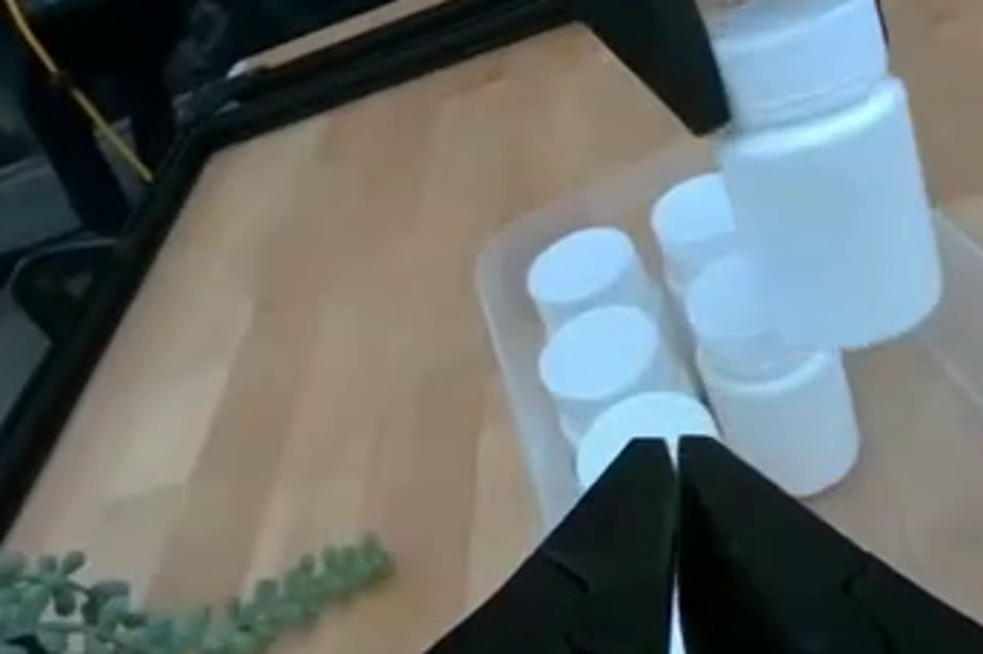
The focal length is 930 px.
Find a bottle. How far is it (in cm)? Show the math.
Pixel: (818, 141)
Endpoints: (728, 189), (915, 148)
Apparent span = sqrt((915 - 728)**2 + (189 - 148)**2) = 191 px
True span ~ 3.8 cm
Depth = focal length * true span / apparent span = 930 * 3.8 / 191 = 18.5 cm
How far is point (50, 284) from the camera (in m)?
0.57
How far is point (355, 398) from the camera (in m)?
0.41
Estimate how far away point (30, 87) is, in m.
1.97
